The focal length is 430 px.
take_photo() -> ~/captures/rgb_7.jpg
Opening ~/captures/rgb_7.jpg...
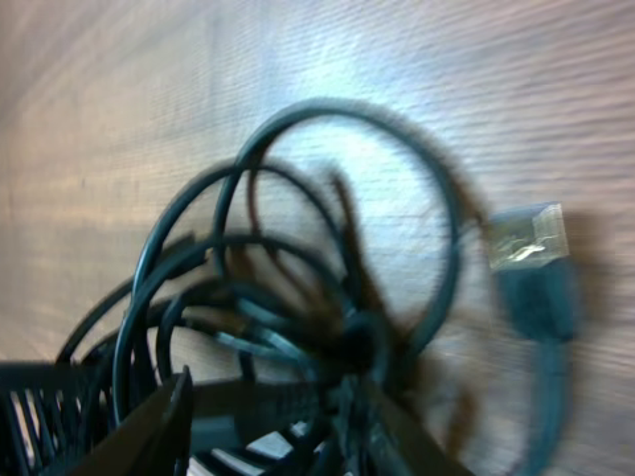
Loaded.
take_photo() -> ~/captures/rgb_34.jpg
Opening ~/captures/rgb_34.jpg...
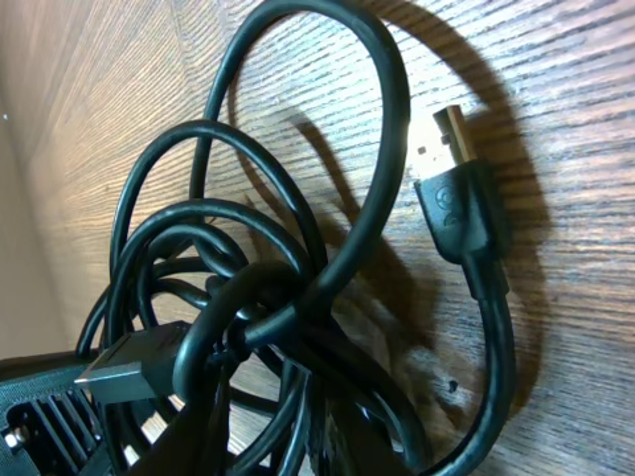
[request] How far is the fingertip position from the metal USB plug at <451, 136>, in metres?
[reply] 0.067 m
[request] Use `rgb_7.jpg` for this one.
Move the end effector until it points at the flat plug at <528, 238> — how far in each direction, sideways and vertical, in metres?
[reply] Right: 0.065 m and up: 0.026 m
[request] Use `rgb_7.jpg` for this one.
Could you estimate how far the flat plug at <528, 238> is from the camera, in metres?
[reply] 0.108 m
